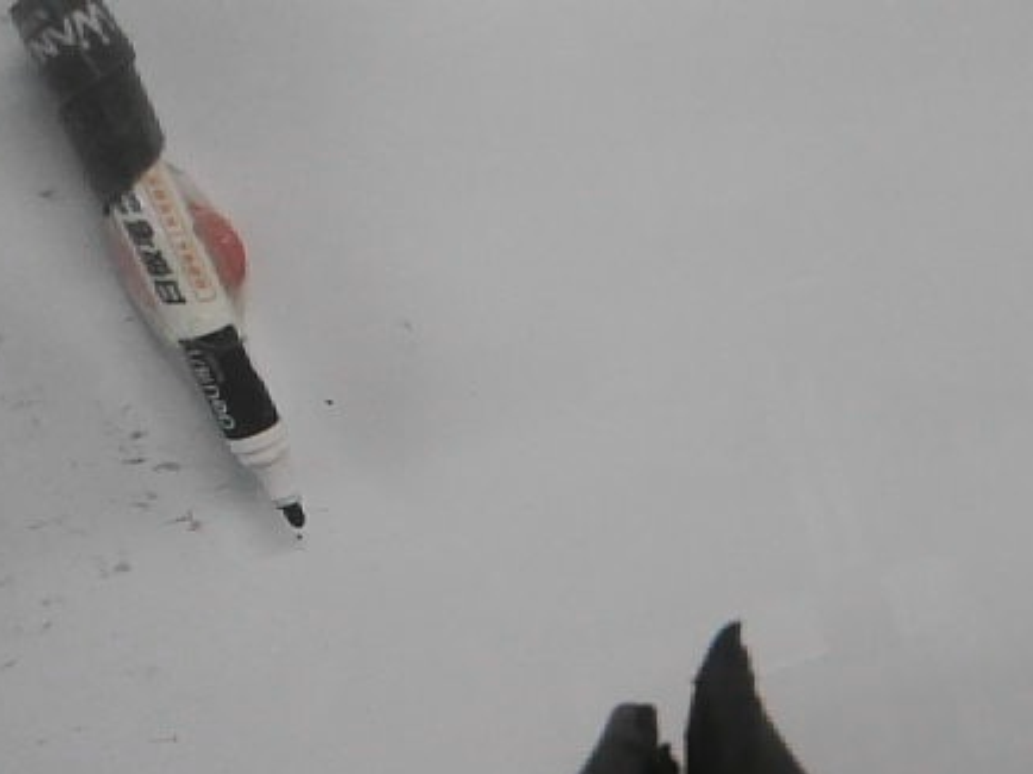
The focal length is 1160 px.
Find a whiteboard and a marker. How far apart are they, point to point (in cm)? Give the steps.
Whiteboard: pixel (988, 351), depth: about 37.3 cm
Marker: pixel (179, 251), depth: about 27.5 cm
Difference in the image plane: about 21.5 cm
Depth difference = 37.3 - 27.5 = 9.8 cm
Total distance = sqrt(difference in the image plane^2 + depth difference^2) = sqrt(21.5^2 + 9.8^2) = 23.6 cm
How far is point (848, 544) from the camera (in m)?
0.390
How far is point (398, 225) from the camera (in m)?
0.311
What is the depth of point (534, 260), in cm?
32.4
